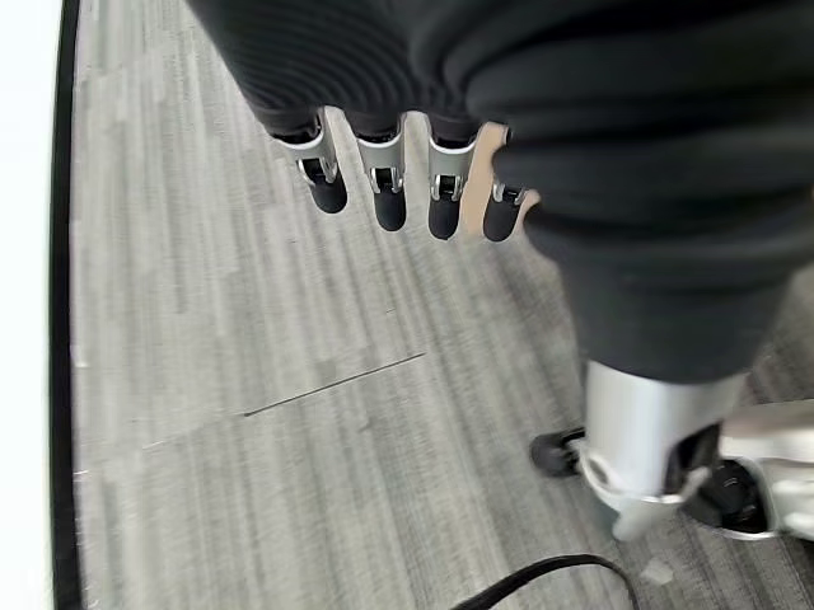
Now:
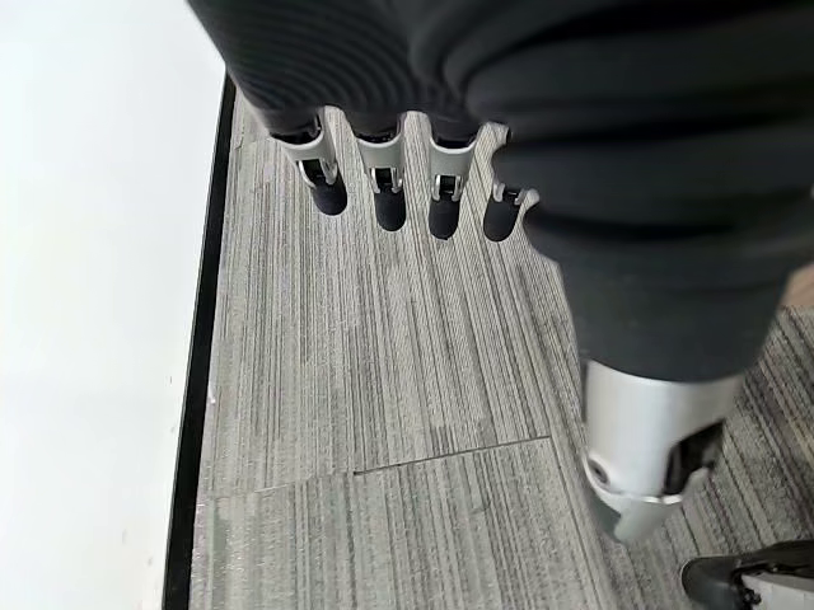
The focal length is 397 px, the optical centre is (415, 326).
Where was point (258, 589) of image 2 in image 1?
[154, 541]
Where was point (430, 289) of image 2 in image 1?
[309, 227]
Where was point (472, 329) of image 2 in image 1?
[352, 265]
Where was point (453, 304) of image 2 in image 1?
[332, 241]
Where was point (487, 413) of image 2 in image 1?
[369, 341]
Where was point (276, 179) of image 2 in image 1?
[132, 117]
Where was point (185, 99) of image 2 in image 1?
[12, 27]
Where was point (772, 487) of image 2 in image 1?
hidden
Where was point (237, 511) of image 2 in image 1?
[122, 471]
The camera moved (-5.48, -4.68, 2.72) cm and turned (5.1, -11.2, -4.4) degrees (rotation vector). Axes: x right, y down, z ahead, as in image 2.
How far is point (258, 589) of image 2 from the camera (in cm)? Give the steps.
In image 1: (154, 541)
Lens distortion: small
With the camera's turn undone = (154, 541) rotated by (-5.1, 11.2, 4.4) degrees = (229, 546)
Disparity in y = 546 − 589 = -43 px
Pixels from centre = 546 − 326 = 220 px
Depth = (focal length × move down − pixels from centre × move ahead) ÷ disparity = (397 × (-4.68) − 220 × 2.72) ÷ (-43) = (-1857.96 − 598.4) ÷ (-43) = -2456.36 ÷ (-43) = 57.1 cm
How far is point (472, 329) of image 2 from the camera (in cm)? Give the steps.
In image 1: (352, 265)
Lens distortion: small
With the camera's turn undone = (352, 265) rotated by (-5.1, 11.2, 4.4) degrees = (434, 300)
Disparity in x = 434 − 472 = -38 px
Pixels from centre = 434 − 415 = 19 px
Depth = (focal length × move right − pixels from centre × move ahead) ÷ disparity = (397 × (-5.48) − 19 × 2.72) ÷ (-38) = (-2175.56 − 51.68) ÷ (-38) = -2227.24 ÷ (-38) = 58.6 cm
